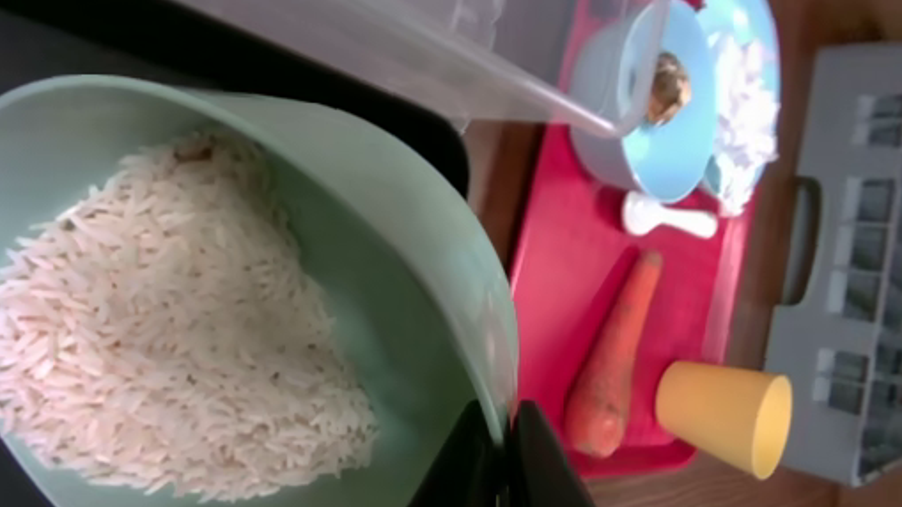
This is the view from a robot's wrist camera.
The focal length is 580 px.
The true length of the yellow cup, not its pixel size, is 98 millimetres.
